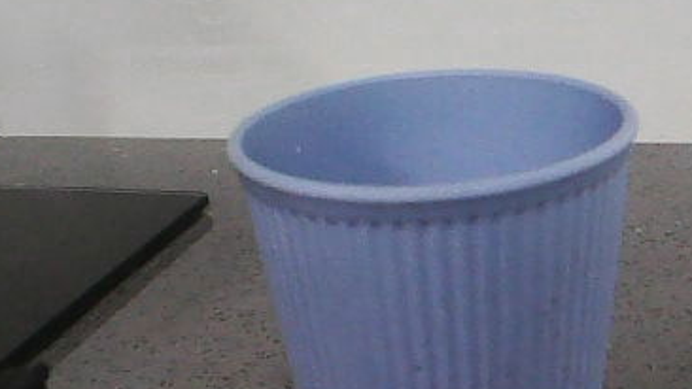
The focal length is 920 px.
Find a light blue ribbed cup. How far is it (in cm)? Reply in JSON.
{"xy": [437, 208], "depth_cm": 15.4}
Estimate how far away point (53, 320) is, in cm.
34.3
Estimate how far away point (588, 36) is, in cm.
47.8
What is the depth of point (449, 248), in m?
0.157
